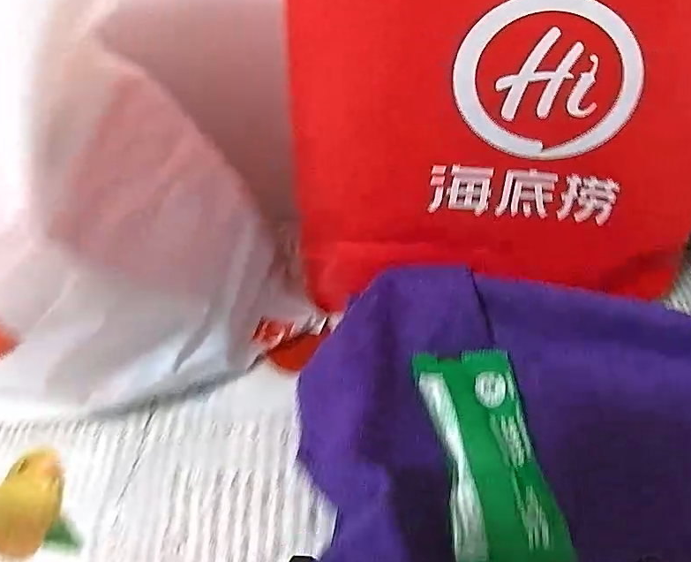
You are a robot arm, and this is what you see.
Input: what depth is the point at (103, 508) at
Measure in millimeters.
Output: 240 mm
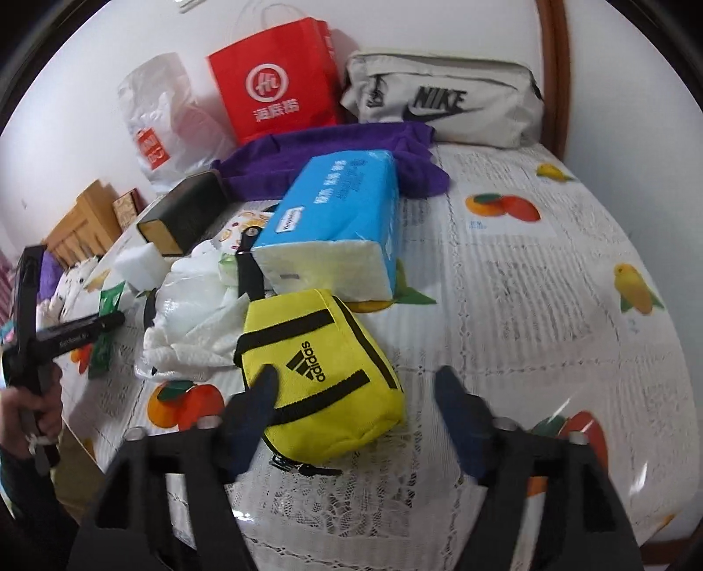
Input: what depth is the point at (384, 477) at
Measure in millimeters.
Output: 113 mm
